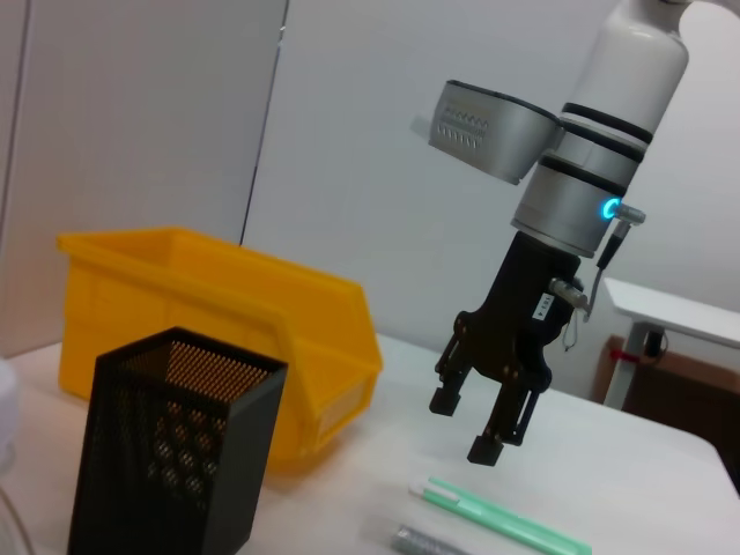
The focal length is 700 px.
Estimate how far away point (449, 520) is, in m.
0.476
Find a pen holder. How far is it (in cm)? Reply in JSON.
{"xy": [183, 413], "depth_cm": 32.4}
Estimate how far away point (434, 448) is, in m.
0.584
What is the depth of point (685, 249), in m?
2.520
